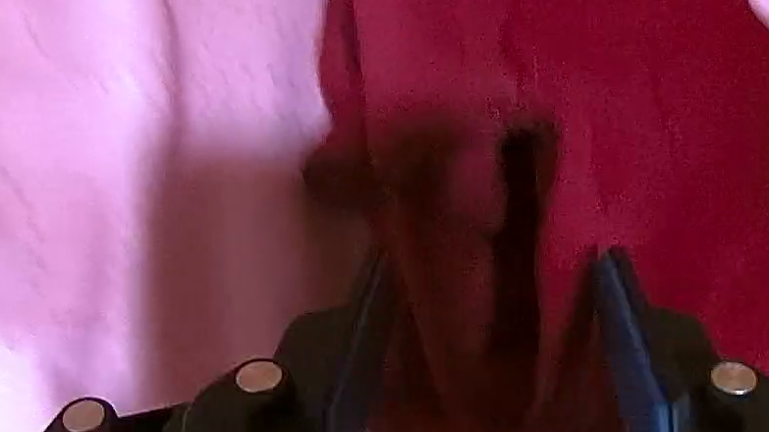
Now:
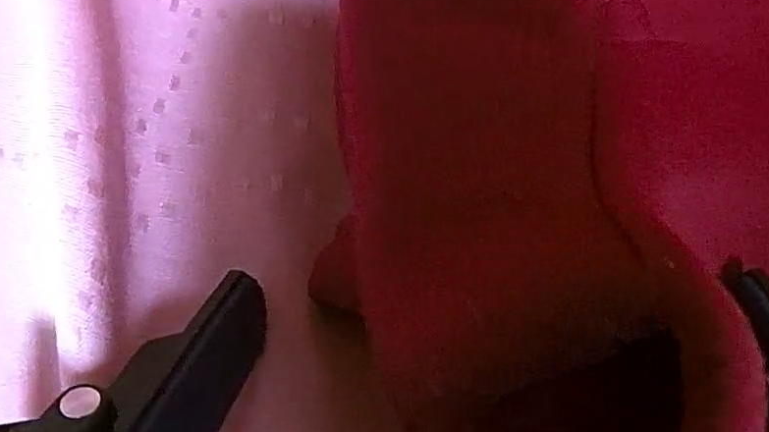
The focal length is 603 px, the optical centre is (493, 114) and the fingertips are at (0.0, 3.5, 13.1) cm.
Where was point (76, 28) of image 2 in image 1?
[142, 9]
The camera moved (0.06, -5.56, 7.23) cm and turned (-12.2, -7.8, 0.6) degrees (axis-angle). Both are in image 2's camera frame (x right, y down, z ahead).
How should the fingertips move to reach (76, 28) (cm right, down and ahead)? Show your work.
Same point in image 1: (142, 9)
Lens distortion: too large to triangulate
Depth ≈ 11.6 cm
Right of the camera ≈ -9.8 cm
Down from the camera ≈ -2.0 cm
Offset = (right, down, depth) - fingertips = (-9.8, -2.0, 11.6) - (0.0, 3.5, 13.1) = (-9.8, -5.5, -1.5) cm
Between the fingers? no
